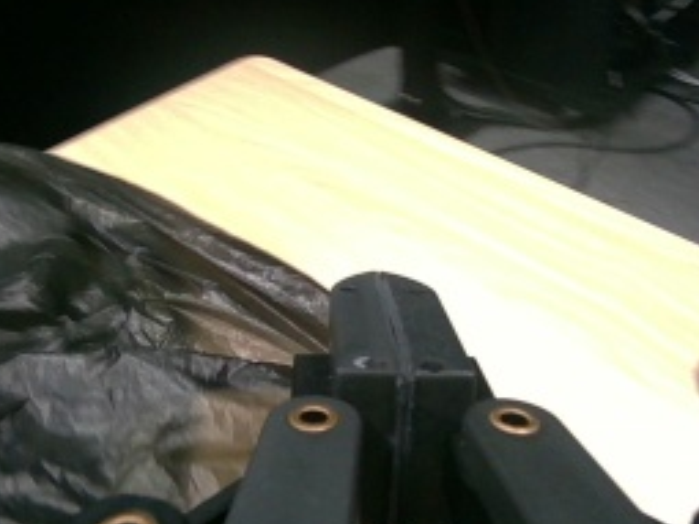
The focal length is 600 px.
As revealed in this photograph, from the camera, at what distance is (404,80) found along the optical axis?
5.401 ft

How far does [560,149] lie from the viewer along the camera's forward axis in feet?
5.288

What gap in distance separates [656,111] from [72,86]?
1494 mm

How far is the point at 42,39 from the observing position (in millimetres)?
1017

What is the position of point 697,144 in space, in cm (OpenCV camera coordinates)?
(89.1, -30.2, 157.9)

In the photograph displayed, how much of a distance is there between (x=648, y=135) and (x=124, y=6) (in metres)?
1.320

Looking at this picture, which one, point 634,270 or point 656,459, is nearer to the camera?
point 656,459

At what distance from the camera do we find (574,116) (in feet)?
5.313

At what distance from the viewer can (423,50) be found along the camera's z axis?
5.144 feet

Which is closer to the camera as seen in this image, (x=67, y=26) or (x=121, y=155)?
(x=121, y=155)

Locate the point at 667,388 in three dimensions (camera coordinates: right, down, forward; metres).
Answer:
(0.165, 0.066, 0.317)

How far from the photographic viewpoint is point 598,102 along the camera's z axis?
61.89 inches

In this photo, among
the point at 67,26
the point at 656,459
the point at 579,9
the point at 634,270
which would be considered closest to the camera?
the point at 656,459

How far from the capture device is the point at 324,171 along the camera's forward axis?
0.485 metres

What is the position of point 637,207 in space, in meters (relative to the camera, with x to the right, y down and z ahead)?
(0.666, -0.126, 1.422)

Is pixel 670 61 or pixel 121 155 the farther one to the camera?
pixel 670 61

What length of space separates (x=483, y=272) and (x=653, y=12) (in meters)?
1.559

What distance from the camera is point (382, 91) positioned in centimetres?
163.7

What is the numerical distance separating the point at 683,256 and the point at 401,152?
218 mm

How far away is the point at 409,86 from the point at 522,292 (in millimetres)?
1368

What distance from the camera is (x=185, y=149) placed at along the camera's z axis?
0.528 meters

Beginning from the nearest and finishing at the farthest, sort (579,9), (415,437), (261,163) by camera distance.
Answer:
(415,437), (261,163), (579,9)

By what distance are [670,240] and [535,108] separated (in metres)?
1.350
